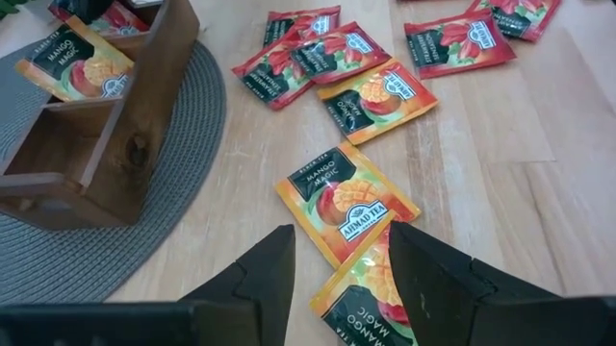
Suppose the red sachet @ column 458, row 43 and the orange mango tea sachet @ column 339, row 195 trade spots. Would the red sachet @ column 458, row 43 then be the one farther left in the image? yes
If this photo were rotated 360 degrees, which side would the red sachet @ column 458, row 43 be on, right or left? right
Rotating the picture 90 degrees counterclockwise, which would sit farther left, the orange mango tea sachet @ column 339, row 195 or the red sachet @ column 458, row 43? the red sachet
